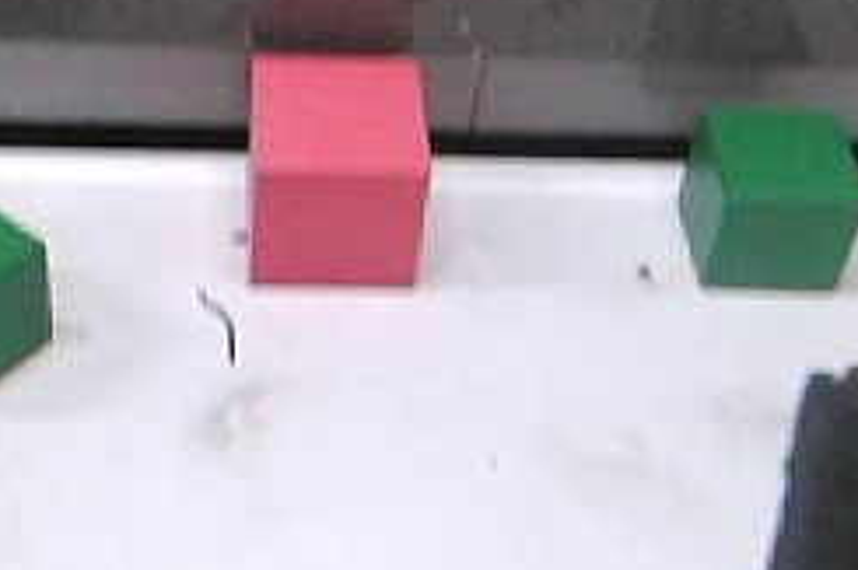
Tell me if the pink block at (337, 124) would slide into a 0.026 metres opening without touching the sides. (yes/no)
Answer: no
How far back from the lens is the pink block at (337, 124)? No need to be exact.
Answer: approx. 0.59 metres
